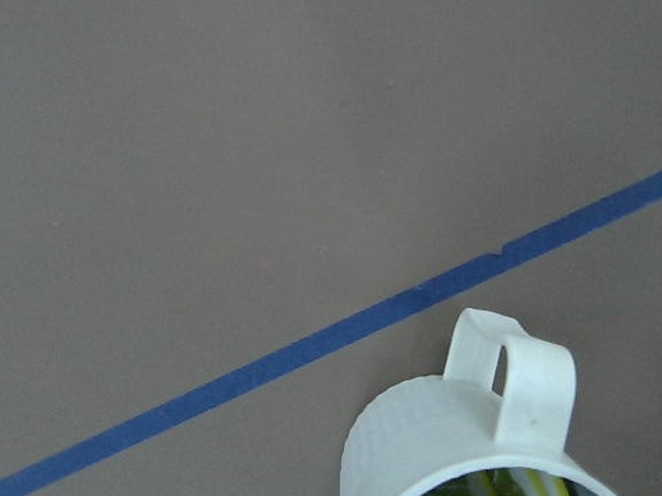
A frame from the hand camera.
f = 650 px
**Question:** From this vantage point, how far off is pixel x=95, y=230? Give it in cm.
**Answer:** About 25.2cm

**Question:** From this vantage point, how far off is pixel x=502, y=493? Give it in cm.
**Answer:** About 22.0cm

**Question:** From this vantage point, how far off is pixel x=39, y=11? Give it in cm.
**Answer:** About 24.6cm

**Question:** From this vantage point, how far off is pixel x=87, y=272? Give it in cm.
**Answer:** About 25.3cm

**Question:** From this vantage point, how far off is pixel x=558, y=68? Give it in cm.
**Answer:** About 25.0cm

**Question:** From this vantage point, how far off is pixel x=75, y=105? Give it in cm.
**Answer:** About 24.8cm

